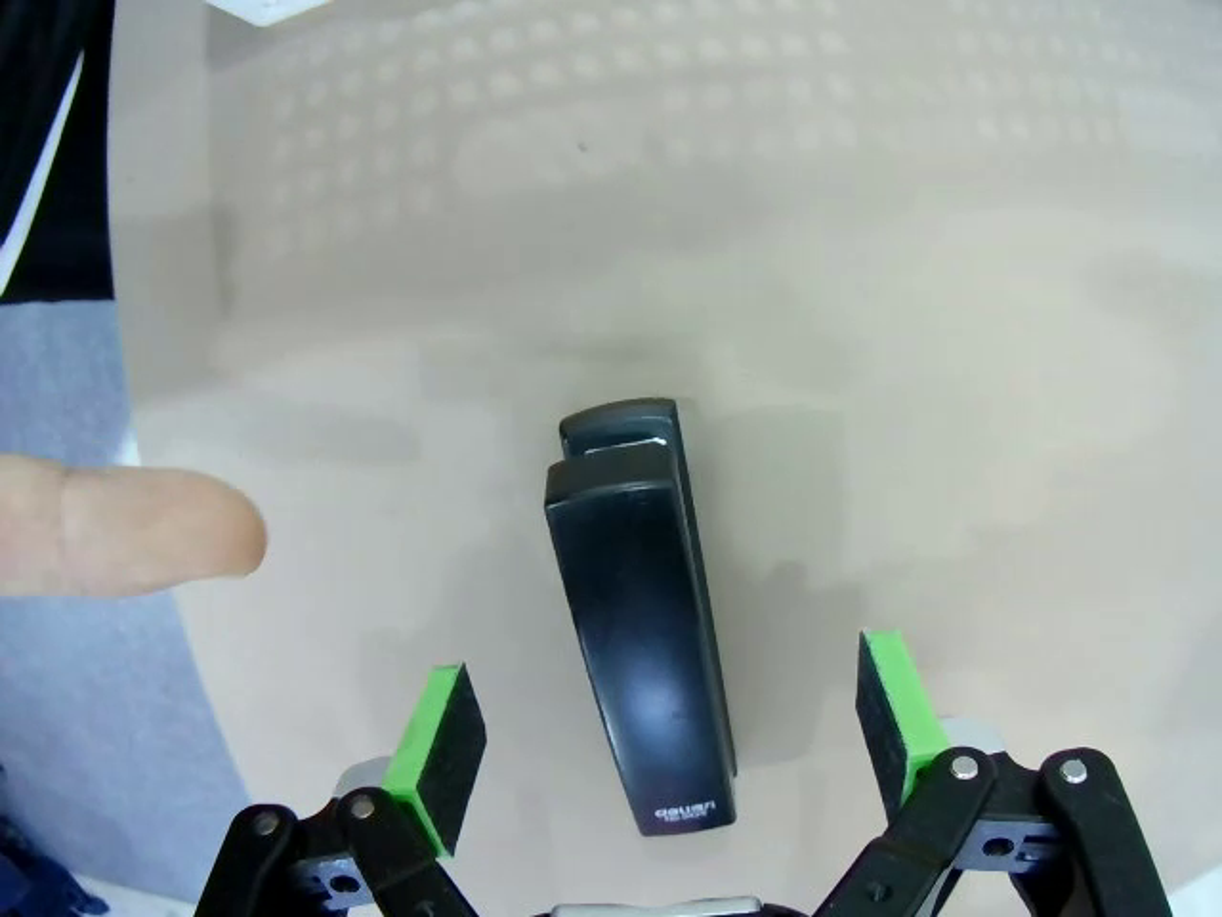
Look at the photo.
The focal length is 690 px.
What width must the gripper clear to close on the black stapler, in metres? About 0.029 meters.
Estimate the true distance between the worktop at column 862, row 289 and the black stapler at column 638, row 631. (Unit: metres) About 0.113 meters.
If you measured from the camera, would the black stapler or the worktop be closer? The black stapler.
